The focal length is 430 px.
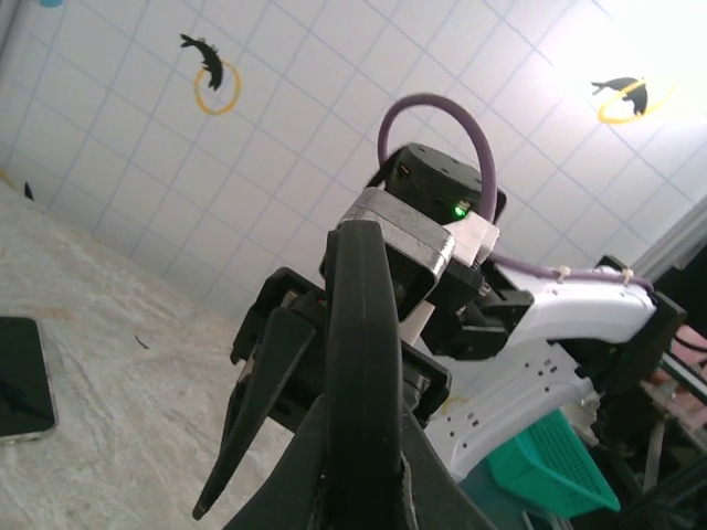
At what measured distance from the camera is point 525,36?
0.628 meters

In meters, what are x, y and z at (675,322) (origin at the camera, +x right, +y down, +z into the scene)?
(0.306, 0.053, 0.405)

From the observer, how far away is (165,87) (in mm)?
653

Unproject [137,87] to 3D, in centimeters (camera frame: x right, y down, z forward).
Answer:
(-32.7, -27.3, 65.3)

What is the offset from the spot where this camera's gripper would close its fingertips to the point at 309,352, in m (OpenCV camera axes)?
(-0.021, 0.006, 0.104)

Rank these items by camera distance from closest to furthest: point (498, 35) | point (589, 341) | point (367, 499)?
point (367, 499), point (589, 341), point (498, 35)

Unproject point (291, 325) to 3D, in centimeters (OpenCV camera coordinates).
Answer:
(-2.6, 2.5, 18.4)

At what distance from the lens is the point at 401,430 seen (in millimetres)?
65

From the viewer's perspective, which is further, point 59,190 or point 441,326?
point 59,190

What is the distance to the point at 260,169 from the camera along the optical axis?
0.702m

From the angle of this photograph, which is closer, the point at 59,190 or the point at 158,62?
the point at 158,62

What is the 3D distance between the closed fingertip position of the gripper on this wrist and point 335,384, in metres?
0.034

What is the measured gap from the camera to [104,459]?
42.3 centimetres

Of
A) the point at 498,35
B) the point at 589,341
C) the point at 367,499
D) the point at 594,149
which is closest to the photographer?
the point at 367,499

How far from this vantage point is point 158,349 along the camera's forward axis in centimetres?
57.8

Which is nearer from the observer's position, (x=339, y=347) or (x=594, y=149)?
(x=339, y=347)

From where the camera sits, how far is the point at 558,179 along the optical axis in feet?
2.327

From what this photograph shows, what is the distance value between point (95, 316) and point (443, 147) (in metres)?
0.557

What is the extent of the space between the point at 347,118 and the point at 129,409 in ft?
1.631

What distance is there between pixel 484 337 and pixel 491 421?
0.228 meters

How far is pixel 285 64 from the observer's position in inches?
25.28

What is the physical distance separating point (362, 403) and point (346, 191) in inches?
26.29

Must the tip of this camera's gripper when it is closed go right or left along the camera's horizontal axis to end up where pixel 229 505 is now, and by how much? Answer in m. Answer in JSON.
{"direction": "left", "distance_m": 0.135}

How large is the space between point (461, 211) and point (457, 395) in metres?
0.656

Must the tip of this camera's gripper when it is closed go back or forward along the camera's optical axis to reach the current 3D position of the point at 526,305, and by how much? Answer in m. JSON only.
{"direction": "forward", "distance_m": 0.222}

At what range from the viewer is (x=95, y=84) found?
25.64 inches

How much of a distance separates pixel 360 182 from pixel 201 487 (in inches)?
19.03
